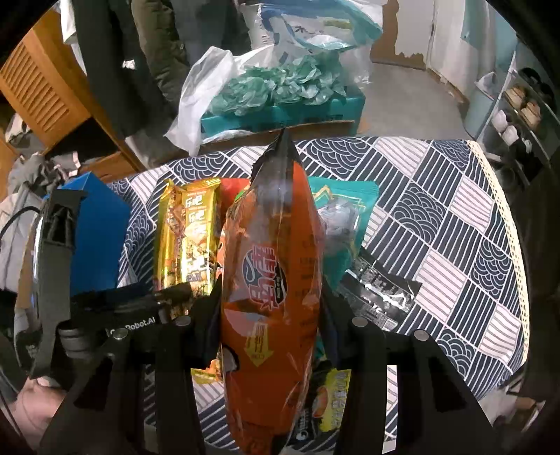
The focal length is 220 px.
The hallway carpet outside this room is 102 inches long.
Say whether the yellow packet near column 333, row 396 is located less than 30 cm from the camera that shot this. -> yes
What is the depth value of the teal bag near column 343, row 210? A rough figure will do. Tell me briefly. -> The camera is 17 cm from the teal bag near column 343, row 210.
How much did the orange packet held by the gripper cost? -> The photo doesn't show what the packet cost, so I can't tell.
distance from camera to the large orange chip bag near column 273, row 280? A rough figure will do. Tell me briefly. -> I'd estimate 9 cm.
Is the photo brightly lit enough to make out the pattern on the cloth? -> Yes, it's clearly lit
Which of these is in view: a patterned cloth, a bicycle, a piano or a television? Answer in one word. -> Cloth
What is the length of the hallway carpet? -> The hallway carpet is 102 inches long.
